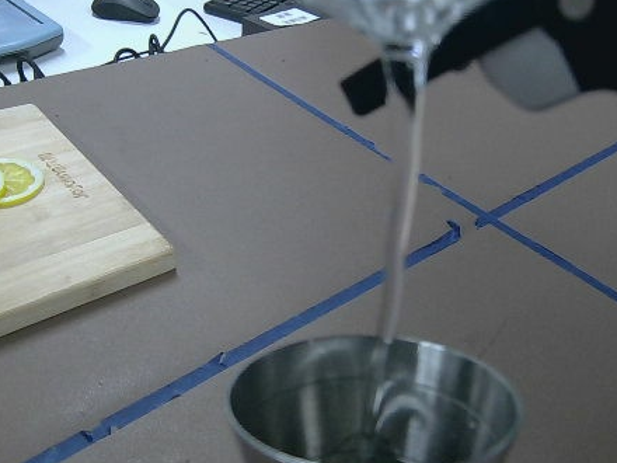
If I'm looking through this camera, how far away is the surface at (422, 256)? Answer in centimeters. 47.9 centimeters
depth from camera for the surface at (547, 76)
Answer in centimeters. 13.2 centimeters
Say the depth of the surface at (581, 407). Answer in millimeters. 377 millimeters
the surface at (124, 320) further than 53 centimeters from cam no
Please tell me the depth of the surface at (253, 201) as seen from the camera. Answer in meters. 0.512 meters
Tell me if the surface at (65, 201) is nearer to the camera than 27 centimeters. no
